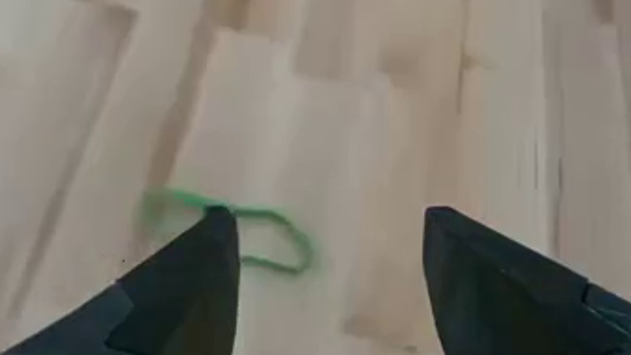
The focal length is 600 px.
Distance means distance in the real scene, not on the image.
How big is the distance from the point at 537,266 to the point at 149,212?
21.1cm

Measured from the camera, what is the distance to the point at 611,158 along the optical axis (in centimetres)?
31.2

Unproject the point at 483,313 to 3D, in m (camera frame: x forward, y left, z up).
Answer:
(0.085, -0.022, -0.018)

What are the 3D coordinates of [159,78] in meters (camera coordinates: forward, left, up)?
(0.295, 0.079, 0.049)

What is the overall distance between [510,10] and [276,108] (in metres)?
0.153

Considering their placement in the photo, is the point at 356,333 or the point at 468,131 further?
the point at 468,131

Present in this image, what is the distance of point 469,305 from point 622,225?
0.793ft

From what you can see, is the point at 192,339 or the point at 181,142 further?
the point at 181,142

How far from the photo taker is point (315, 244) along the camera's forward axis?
27.2 centimetres

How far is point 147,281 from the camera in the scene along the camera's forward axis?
2.97 inches

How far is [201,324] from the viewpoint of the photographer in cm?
7.7

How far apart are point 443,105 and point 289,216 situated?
10.2cm

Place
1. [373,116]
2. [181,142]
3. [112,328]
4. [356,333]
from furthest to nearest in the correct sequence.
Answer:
[373,116] > [181,142] > [356,333] > [112,328]

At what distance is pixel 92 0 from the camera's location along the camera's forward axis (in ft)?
1.013

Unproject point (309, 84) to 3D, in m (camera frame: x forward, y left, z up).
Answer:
(0.306, 0.003, 0.048)

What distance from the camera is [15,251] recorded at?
0.251 meters

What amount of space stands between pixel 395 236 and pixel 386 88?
0.261ft

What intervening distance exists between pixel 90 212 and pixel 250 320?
0.278 feet

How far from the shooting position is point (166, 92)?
293mm

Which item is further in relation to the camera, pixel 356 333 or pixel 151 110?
pixel 151 110

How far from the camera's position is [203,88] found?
296 mm

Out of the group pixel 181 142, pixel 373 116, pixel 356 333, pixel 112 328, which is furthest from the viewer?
pixel 373 116

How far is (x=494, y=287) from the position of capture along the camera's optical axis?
8.1 cm
